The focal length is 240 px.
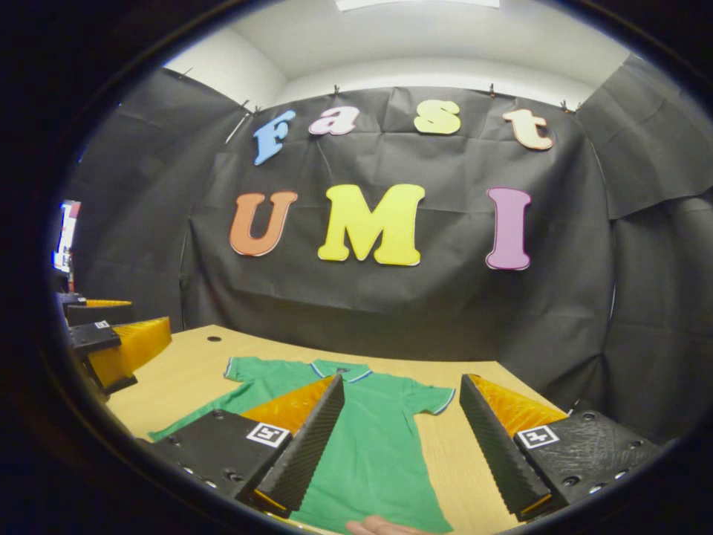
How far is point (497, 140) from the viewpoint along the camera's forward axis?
697mm

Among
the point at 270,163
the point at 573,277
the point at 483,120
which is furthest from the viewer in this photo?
the point at 270,163

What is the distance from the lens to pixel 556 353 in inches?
21.17

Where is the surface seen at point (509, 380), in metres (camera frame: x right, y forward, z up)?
(0.428, 0.509, -0.381)

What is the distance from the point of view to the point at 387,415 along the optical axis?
0.40 metres

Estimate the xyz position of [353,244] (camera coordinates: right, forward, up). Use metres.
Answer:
(-0.010, 0.790, 0.085)

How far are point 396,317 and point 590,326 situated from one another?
2.343 ft

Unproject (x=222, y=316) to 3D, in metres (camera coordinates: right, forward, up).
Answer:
(-0.584, 0.877, -0.224)

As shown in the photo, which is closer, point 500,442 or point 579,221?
point 500,442

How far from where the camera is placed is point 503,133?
68.7 centimetres

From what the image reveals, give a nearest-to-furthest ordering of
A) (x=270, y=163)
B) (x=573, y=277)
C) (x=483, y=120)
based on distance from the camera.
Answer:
1. (x=573, y=277)
2. (x=483, y=120)
3. (x=270, y=163)

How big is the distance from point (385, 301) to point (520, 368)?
0.55 meters

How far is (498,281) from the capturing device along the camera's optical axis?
0.65 meters

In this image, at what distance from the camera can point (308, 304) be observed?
800 millimetres

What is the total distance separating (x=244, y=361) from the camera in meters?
0.60

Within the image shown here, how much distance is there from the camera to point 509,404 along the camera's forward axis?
0.267 ft

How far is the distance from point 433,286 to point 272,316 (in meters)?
0.58

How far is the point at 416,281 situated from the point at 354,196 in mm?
403

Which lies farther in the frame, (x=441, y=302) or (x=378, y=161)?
(x=378, y=161)

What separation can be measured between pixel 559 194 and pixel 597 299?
1.540 feet

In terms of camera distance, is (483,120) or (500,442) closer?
(500,442)

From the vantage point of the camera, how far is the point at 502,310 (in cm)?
65.5

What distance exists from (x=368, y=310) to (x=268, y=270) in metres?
0.41
